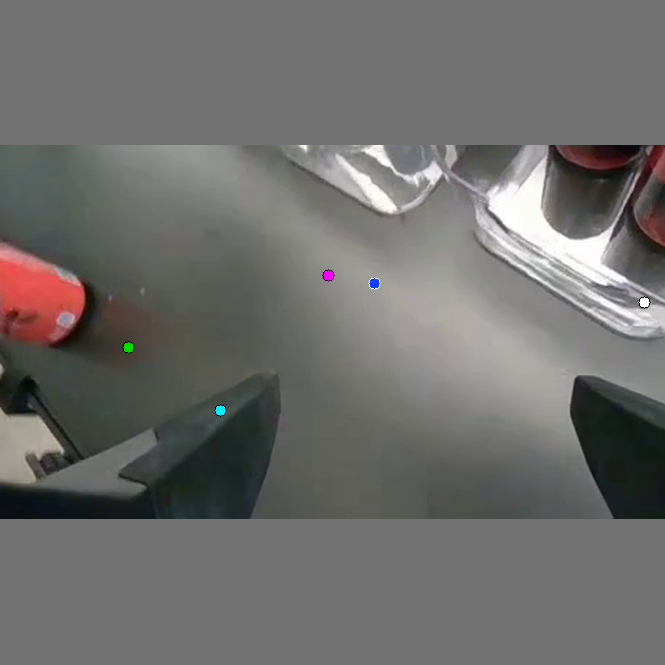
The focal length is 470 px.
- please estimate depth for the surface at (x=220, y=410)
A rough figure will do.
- Close to 86 mm.
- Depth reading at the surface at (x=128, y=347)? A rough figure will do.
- About 401 mm from the camera.
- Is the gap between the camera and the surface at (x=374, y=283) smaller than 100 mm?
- no
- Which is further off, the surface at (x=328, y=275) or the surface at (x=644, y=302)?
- The surface at (x=328, y=275) sits farther back.
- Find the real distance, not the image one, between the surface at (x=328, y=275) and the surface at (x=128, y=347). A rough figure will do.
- Close to 179 mm.
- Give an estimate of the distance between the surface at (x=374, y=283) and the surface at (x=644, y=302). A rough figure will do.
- Somewhere around 176 mm.
